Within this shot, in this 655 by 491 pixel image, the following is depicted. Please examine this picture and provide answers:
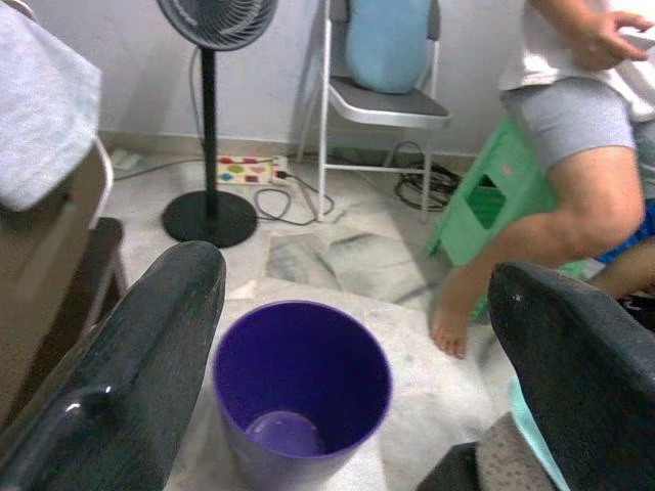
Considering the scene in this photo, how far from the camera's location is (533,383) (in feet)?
0.272

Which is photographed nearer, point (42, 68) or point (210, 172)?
point (42, 68)

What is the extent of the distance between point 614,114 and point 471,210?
0.429 metres

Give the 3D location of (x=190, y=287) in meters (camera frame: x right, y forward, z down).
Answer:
(-0.025, 0.075, 0.007)

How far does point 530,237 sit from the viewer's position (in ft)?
2.704

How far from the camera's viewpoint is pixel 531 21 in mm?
891

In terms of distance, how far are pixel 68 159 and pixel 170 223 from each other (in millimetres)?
913

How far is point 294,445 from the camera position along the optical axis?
2.665 feet

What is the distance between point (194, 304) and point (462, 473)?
2.346 ft

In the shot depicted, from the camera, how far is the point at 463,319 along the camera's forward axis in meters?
1.071

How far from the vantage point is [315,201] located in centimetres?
146.0

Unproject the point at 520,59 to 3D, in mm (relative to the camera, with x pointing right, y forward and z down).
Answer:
(419, 907, -414)

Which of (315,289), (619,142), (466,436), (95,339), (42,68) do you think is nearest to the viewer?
(95,339)

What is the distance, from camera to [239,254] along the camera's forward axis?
1.189 meters

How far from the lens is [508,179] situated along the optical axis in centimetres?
104.7

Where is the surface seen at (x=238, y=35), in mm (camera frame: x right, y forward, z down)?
(-198, 897, -461)

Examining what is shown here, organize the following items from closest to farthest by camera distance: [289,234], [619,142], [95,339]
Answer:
[95,339] → [619,142] → [289,234]

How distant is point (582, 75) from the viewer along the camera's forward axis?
0.828 meters

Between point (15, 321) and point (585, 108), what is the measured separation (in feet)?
3.063

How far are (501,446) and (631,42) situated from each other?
738 mm

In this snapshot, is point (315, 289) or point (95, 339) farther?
point (315, 289)

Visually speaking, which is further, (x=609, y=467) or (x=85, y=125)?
(x=85, y=125)

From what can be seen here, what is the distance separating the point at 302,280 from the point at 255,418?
418 mm
